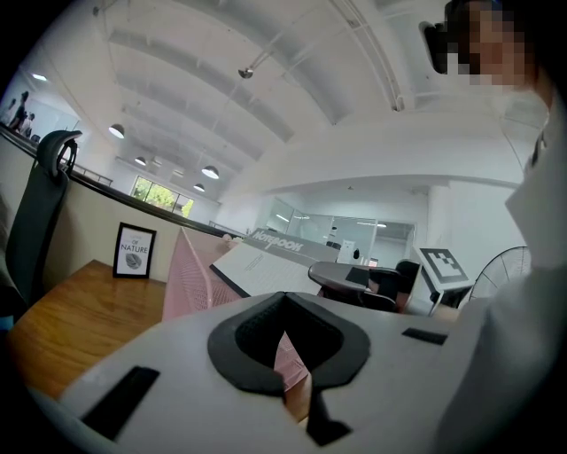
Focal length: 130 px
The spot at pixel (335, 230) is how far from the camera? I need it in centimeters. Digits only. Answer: 156.3
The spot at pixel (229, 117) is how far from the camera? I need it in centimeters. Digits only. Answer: 266.2
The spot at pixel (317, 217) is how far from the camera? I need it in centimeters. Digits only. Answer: 419.0
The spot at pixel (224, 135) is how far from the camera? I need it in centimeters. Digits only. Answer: 326.4
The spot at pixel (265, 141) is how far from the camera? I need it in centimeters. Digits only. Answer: 336.6
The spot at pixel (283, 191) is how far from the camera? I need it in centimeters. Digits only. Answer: 283.7
